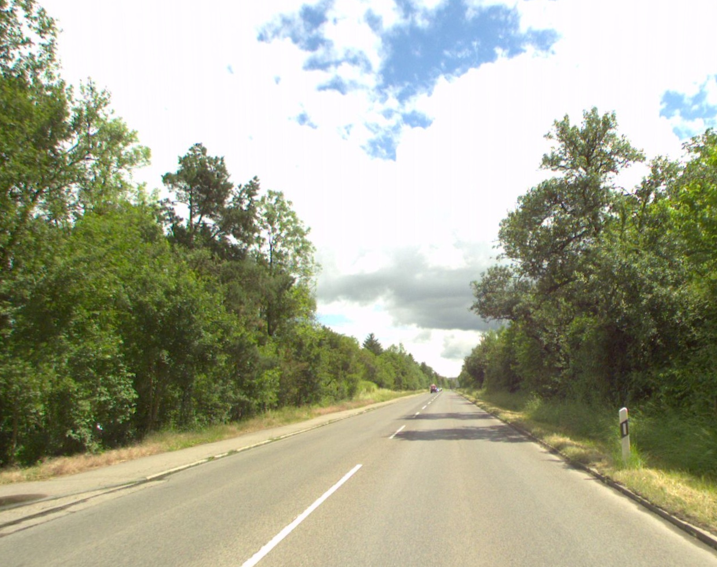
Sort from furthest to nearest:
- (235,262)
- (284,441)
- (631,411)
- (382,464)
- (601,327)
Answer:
(235,262) → (284,441) → (601,327) → (631,411) → (382,464)

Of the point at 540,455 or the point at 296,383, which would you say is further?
the point at 296,383

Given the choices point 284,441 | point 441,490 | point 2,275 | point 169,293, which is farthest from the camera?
point 169,293

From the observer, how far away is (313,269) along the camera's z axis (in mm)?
39459

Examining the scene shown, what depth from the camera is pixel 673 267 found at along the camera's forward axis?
607 inches

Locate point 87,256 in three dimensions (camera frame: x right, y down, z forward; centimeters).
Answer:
(-627, -50, 1473)

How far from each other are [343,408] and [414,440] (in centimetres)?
2769

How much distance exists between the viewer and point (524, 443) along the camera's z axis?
546 inches

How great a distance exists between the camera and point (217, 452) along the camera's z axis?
53.6 feet

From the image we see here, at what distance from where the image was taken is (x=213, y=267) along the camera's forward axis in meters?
22.5

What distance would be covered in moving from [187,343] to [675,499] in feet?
55.2

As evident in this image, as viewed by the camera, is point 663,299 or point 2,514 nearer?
point 2,514

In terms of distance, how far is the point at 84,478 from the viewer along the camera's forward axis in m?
12.1

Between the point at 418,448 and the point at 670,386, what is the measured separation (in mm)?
7000

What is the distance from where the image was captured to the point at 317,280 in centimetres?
3881

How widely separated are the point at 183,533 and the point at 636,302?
14172mm

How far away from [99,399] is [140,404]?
130 inches

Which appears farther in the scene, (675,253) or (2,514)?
(675,253)

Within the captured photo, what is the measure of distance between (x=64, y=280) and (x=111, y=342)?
127 inches

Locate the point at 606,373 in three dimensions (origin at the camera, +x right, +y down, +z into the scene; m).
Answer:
(8.42, 2.93, 17.82)

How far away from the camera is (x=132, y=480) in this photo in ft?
37.7

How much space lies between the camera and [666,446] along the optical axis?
10.1 meters

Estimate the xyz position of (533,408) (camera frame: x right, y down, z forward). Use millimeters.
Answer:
(8993, 6236, 27123)
